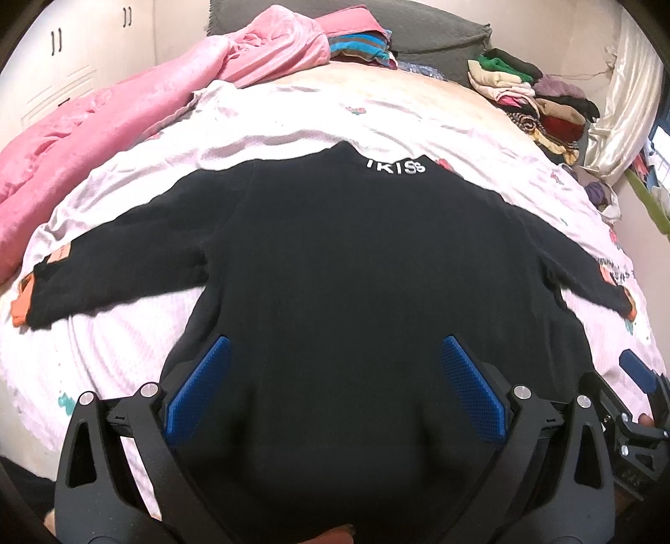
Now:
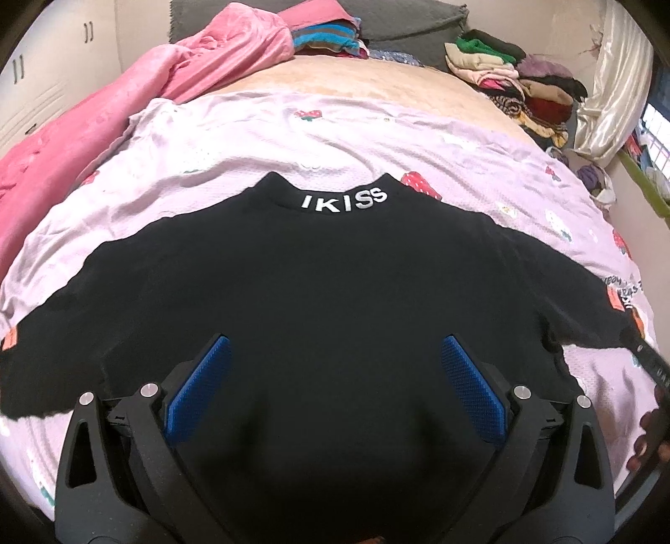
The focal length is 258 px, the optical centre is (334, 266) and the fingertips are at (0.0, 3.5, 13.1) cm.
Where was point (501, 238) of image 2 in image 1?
[509, 208]
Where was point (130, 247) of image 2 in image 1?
[223, 177]
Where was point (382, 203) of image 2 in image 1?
[422, 173]
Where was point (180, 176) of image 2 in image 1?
[264, 135]
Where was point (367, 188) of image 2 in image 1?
[411, 160]
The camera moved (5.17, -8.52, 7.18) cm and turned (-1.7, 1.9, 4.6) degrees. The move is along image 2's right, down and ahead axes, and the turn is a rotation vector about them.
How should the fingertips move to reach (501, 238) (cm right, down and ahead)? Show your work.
In image 1: (509, 208)
Lens distortion: too large to triangulate
Depth by eye: about 24.8 cm
Right of the camera: about 19.0 cm
Down from the camera: about -3.1 cm
From the fingertips = (right, down, depth) - fingertips = (19.0, -3.1, 24.8) - (0.0, 3.5, 13.1) = (19.0, -6.6, 11.7) cm
Between the fingers? no
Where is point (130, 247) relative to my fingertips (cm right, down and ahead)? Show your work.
In image 1: (223, 177)
Lens distortion: too large to triangulate
Depth by eye: about 19.1 cm
Right of the camera: about -19.7 cm
Down from the camera: about -1.8 cm
From the fingertips = (right, down, depth) - fingertips = (-19.7, -1.8, 19.1) - (0.0, 3.5, 13.1) = (-19.7, -5.3, 6.0) cm
Between the fingers? no
